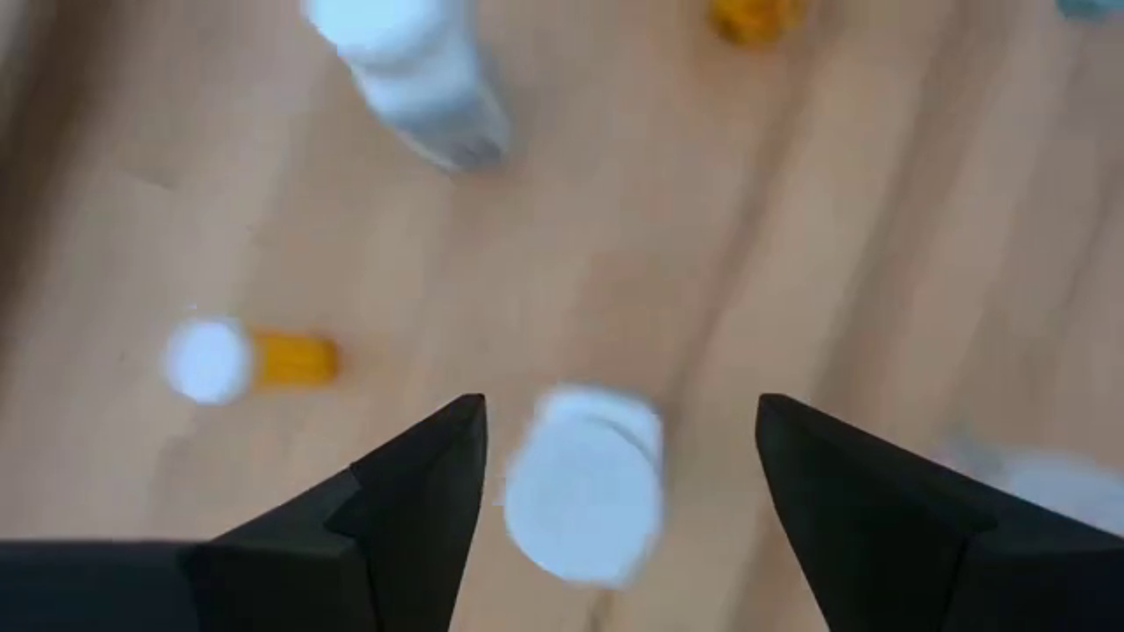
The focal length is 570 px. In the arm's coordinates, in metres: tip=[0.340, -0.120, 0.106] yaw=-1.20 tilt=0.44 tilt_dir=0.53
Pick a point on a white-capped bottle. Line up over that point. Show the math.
White-capped bottle: pixel (583, 487)
Spot straight below the gripper: (617, 407)
Offset right in the image ≈ -0.009 m
Offset up in the image ≈ -0.019 m
Image right, in the arm's axes = (cos(yaw), sin(yaw)) = (cos(-1.20), sin(-1.20)) = (0.362, -0.932)
Image up, in the arm's axes = (-sin(yaw), cos(yaw)) = (0.932, 0.362)
Move = offset right * image right + offset up * image up = -0.009 * (0.362, -0.932) + (-0.019) * (0.932, 0.362) = (-0.021, 0.002) m
New position = tip + move = (0.340, -0.120) + (-0.021, 0.002) = (0.319, -0.118) m
Length of the move = sqrt((-0.021)^2 + 0.002^2) = 0.021 m
Lined up already (within 0.02 m)? 0.021 >= 0.02, so no
